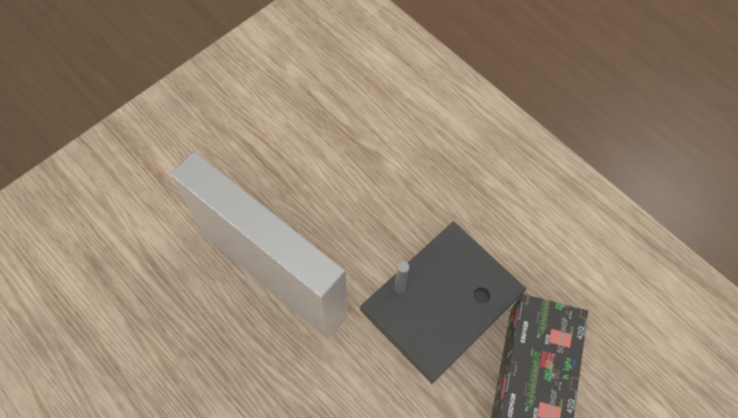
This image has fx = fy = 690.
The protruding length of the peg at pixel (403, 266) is 54 mm.
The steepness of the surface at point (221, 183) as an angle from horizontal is 0 deg.
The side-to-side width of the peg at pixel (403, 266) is 9 mm.
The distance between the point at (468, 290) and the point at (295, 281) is 168 mm.
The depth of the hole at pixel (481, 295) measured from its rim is 8 mm.
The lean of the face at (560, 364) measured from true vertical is 90 deg.
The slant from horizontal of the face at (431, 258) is 0 deg.
